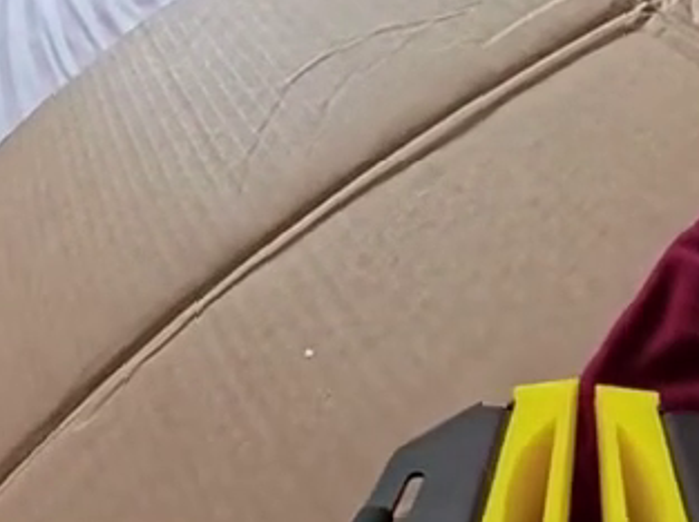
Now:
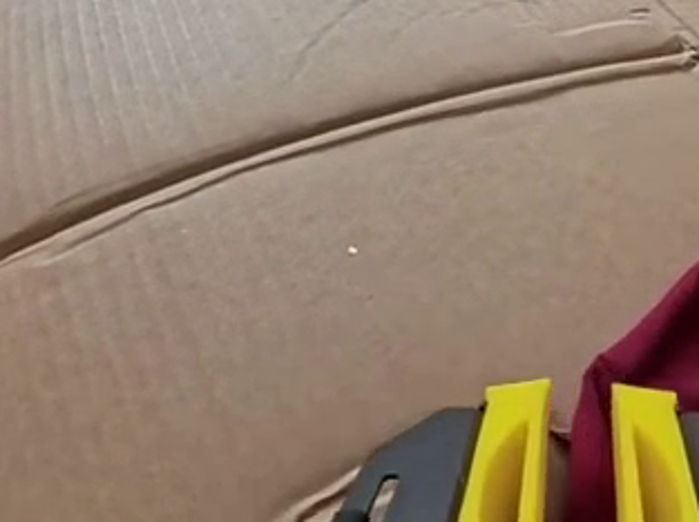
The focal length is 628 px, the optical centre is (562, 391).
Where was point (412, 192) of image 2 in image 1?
[354, 276]
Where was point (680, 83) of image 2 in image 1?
[632, 47]
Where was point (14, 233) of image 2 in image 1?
[57, 406]
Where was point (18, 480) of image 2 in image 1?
out of view
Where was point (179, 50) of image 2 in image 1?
[148, 194]
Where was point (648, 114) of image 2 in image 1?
[595, 96]
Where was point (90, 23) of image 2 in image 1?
[77, 191]
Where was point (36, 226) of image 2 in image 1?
[71, 397]
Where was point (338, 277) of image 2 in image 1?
[298, 384]
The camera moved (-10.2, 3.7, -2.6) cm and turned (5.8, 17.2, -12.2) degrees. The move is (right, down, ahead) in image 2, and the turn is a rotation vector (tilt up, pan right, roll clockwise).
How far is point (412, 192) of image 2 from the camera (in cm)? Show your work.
In image 1: (354, 276)
Lens distortion: too large to triangulate
Depth by eye ≈ 28.4 cm
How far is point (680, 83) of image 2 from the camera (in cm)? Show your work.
In image 1: (632, 47)
Lens distortion: too large to triangulate
Depth by eye ≈ 38.5 cm
